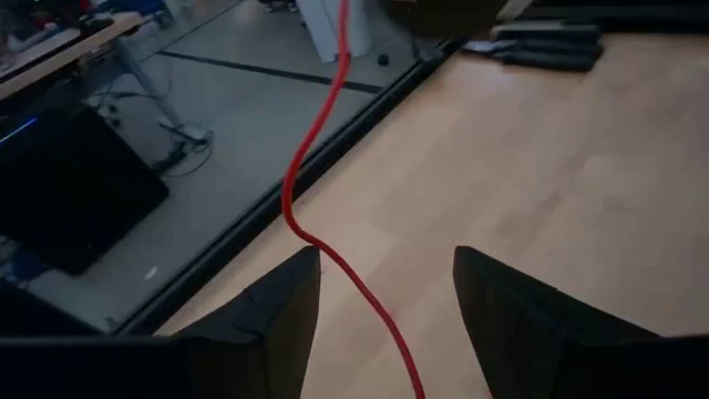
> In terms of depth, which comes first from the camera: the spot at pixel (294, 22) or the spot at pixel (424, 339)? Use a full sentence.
Of the spot at pixel (294, 22) and the spot at pixel (424, 339), the camera is closer to the spot at pixel (424, 339).
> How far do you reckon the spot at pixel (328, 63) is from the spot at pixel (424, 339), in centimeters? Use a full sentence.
The distance from the spot at pixel (328, 63) to the spot at pixel (424, 339) is 246cm.
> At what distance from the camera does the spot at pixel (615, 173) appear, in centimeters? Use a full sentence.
From the viewpoint of this photo, the spot at pixel (615, 173) is 27cm away.
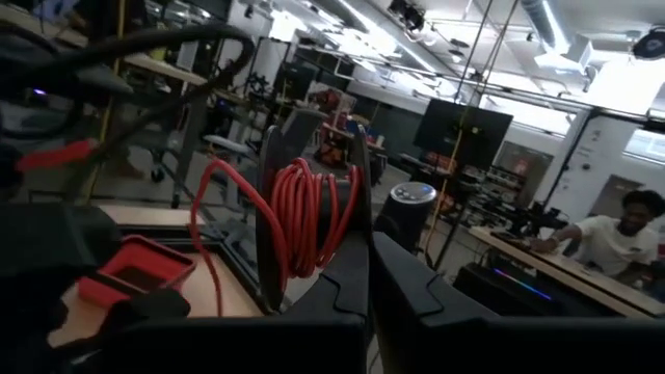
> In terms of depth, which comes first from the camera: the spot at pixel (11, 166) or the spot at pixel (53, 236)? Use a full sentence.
Of the spot at pixel (11, 166) and the spot at pixel (53, 236), the camera is closer to the spot at pixel (53, 236).
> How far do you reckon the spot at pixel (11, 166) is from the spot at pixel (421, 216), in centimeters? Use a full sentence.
The distance from the spot at pixel (11, 166) to the spot at pixel (421, 216) is 85cm.
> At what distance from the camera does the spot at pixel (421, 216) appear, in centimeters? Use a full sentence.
From the viewpoint of this photo, the spot at pixel (421, 216) is 93cm away.
